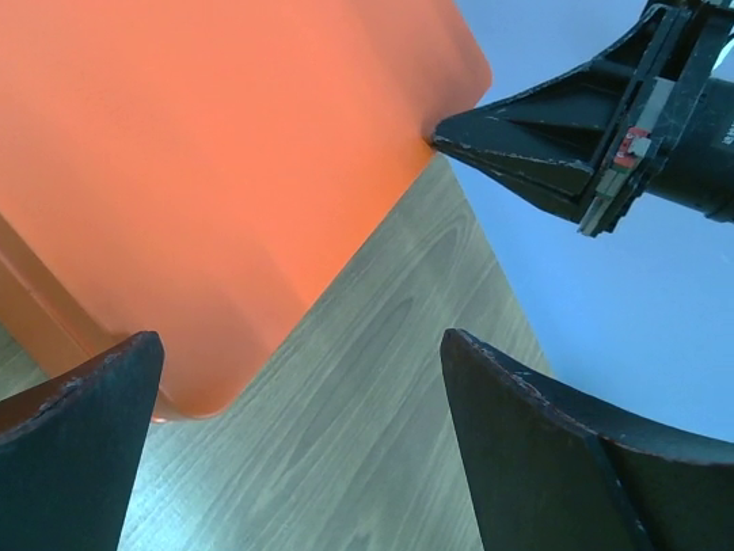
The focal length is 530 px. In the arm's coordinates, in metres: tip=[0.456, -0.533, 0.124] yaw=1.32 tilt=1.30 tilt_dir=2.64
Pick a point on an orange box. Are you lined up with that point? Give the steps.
Orange box: pixel (159, 141)
Going straight down, the gripper lands at: (235, 358)
Error right in the picture ≈ -0.032 m
Error up in the picture ≈ 0.066 m
Picture right, in the arm's axes = (cos(yaw), sin(yaw)) = (cos(1.32), sin(1.32)) = (0.248, 0.969)
Picture up, in the arm's axes = (-sin(yaw), cos(yaw)) = (-0.969, 0.248)
Move = error right × picture right + error up × picture up = -0.032 × (0.248, 0.969) + 0.066 × (-0.969, 0.248) = (-0.072, -0.015) m
Goal = tip + move = (0.456, -0.533) + (-0.072, -0.015) = (0.384, -0.548) m
Distance to move = √((-0.072)² + (-0.015)²) = 0.074 m
Lined up (within 0.02 m)? 0.074 ≥ 0.02, so no
